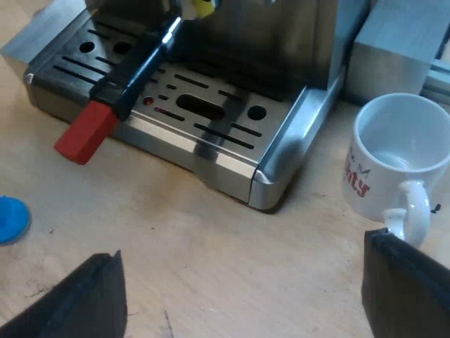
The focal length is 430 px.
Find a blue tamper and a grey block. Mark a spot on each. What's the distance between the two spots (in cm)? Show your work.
Blue tamper: at (11, 218), depth ≈ 43.4 cm
Grey block: at (394, 49), depth ≈ 41.9 cm
Difference in the image plane ≈ 41.2 cm
Depth difference = 43.4 - 41.9 = 1.5 cm
Distance = √(difference in the image plane² + depth difference²) = √(41.2² + 1.5²) = 41.2 cm
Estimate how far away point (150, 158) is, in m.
0.479
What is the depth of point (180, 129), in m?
0.425
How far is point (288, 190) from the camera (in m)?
0.442
